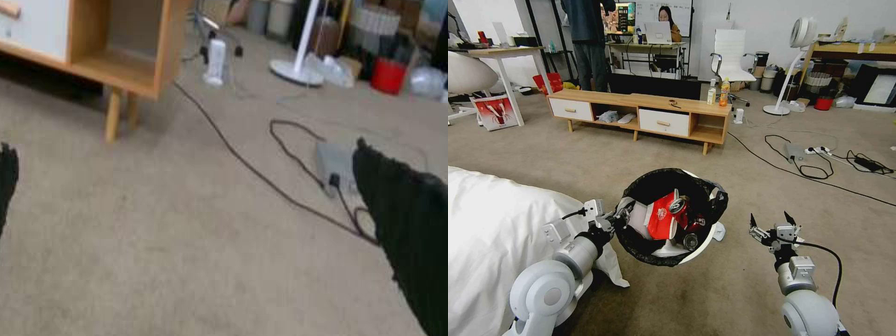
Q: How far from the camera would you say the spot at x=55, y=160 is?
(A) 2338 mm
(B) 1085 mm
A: (B) 1085 mm
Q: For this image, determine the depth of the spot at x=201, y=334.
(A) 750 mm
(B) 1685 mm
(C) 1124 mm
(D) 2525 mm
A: (A) 750 mm
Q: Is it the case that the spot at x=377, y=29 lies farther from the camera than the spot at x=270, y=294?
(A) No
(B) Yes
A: (B) Yes
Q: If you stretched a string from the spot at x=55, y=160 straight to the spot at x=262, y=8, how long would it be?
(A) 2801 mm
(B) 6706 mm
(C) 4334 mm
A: (A) 2801 mm
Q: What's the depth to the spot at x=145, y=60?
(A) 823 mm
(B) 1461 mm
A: (B) 1461 mm
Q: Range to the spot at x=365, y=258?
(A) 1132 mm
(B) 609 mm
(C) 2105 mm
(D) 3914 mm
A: (A) 1132 mm
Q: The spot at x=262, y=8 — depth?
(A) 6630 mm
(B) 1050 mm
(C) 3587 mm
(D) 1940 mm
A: (C) 3587 mm
